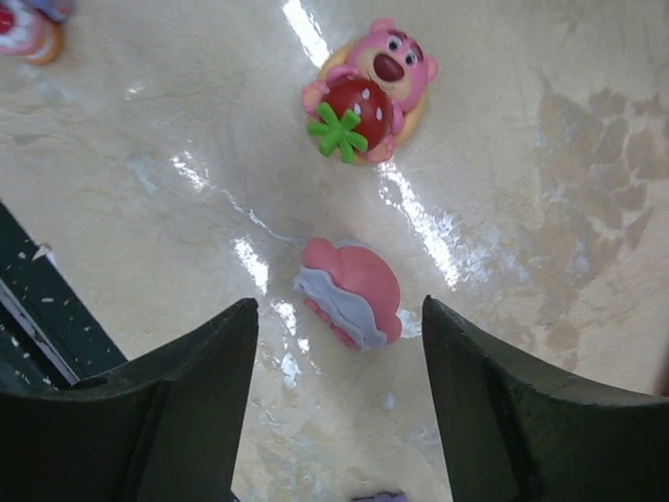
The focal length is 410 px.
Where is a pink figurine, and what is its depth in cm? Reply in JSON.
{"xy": [349, 284], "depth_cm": 16.5}
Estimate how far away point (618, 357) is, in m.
0.23
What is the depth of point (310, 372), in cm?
23.1
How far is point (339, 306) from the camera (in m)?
0.16
